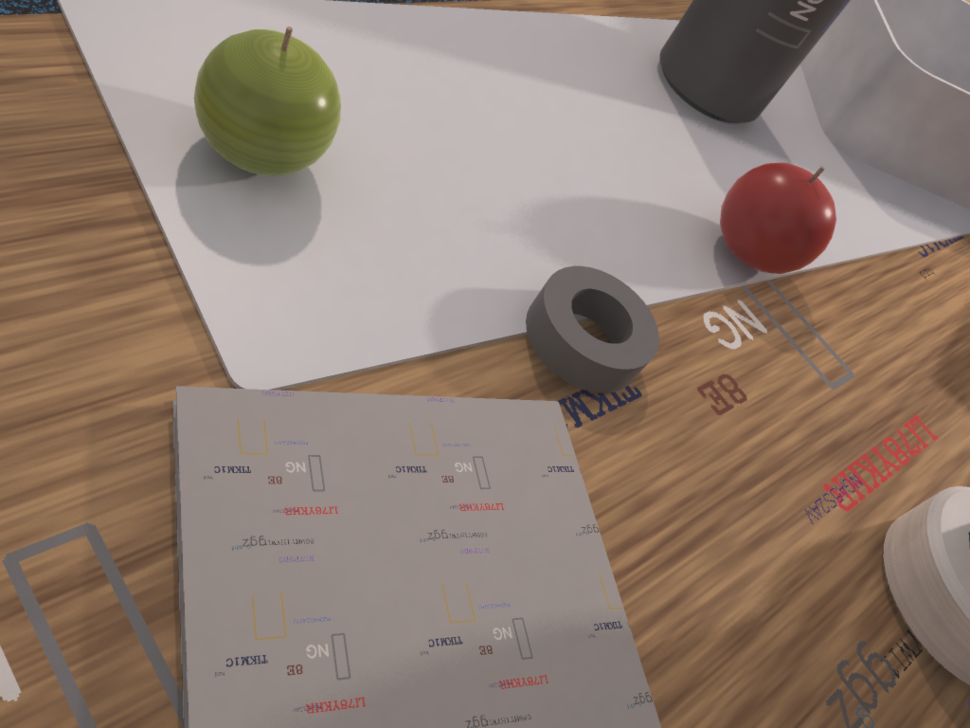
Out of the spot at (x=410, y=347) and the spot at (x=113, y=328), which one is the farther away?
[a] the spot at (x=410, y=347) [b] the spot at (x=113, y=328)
[a] the spot at (x=410, y=347)

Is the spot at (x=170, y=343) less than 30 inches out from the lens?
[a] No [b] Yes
[b] Yes

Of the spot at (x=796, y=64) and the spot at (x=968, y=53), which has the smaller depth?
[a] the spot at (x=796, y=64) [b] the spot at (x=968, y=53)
[a] the spot at (x=796, y=64)

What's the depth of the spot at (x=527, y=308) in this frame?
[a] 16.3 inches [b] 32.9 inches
[a] 16.3 inches

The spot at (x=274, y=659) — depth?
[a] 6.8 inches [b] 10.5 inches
[b] 10.5 inches

